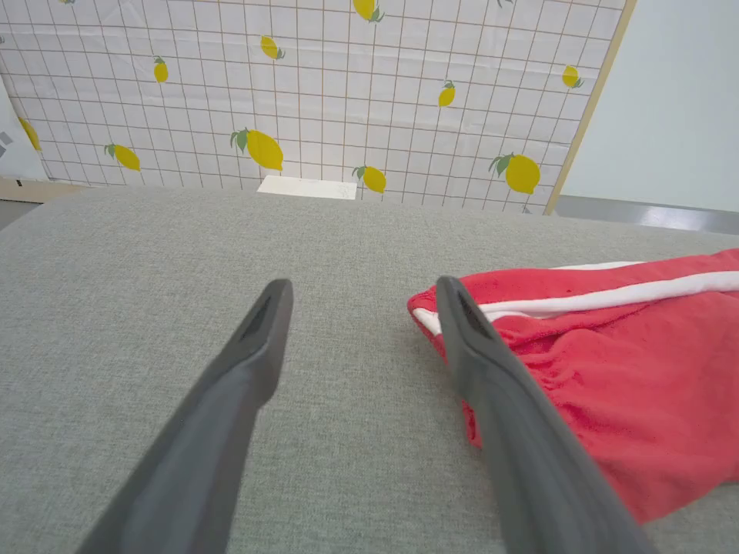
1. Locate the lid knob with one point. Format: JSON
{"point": null}
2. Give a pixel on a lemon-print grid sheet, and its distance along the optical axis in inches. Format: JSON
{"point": [320, 92], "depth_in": 29.9}
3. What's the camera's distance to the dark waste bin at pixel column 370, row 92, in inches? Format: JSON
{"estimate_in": null}
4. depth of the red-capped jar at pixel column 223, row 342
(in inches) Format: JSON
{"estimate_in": null}
